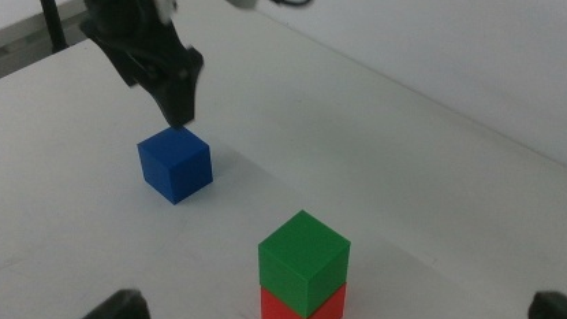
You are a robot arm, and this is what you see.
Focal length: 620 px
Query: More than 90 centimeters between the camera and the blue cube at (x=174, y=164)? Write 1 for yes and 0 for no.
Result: 0
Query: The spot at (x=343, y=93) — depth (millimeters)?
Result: Its depth is about 774 millimeters.
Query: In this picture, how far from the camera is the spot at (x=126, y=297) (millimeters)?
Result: The depth is 111 millimeters.
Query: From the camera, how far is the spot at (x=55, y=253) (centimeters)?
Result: It's roughly 57.3 centimeters from the lens.
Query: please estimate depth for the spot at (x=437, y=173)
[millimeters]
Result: 673 millimeters.
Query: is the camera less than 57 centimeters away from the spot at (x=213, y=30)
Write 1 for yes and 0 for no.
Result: 0
